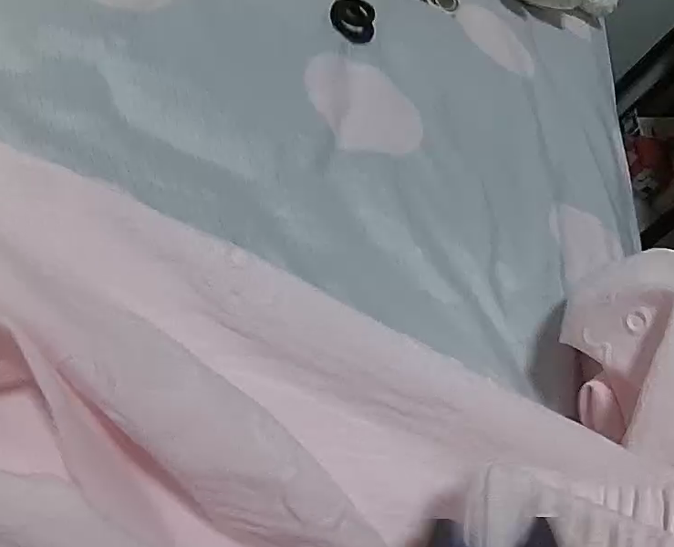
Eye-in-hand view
Question: I'm checking: pixel (208, 468) further than 6 cm from the camera?
Answer: Yes.

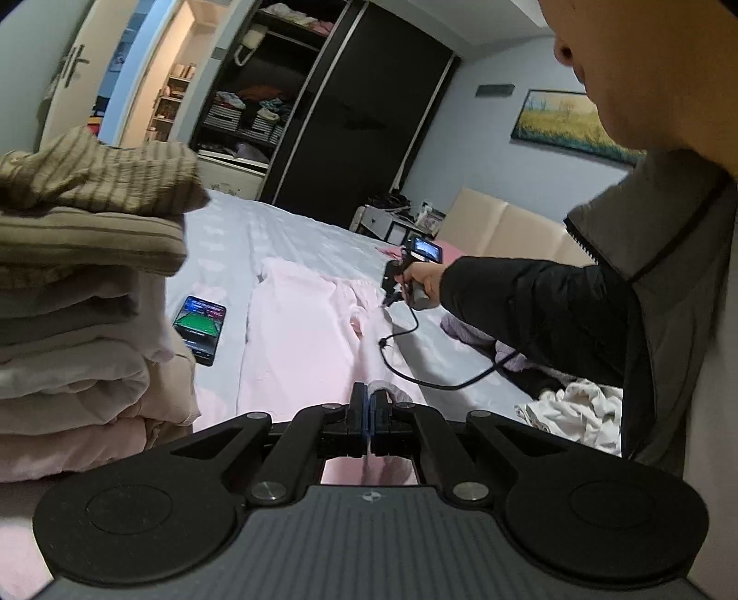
Question: I'm checking: pixel (353, 124) further than 200 cm from the camera?
Answer: Yes.

